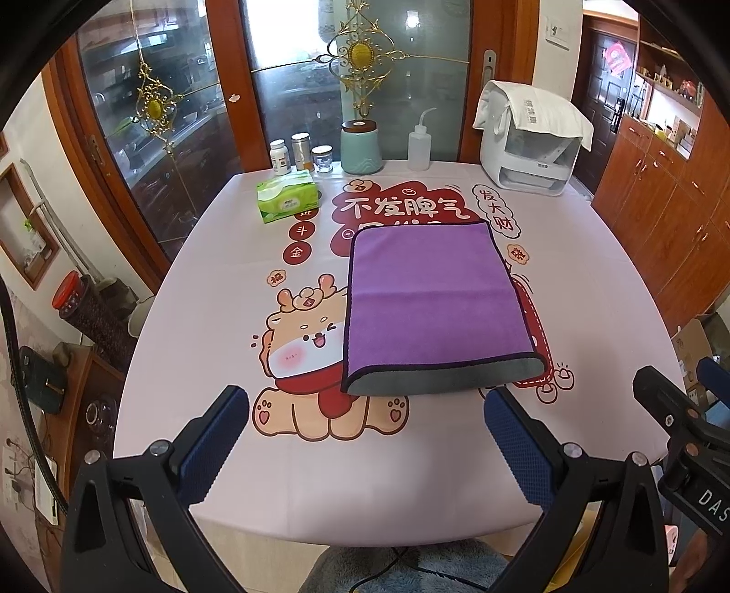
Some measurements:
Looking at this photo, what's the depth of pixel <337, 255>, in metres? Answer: about 0.516 m
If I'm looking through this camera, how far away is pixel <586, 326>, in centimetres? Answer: about 39.8 cm
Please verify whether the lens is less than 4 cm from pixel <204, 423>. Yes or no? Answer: no
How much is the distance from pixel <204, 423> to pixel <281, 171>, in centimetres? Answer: about 79.6 cm
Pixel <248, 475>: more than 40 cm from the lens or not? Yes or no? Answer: no
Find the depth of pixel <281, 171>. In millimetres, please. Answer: about 720 mm
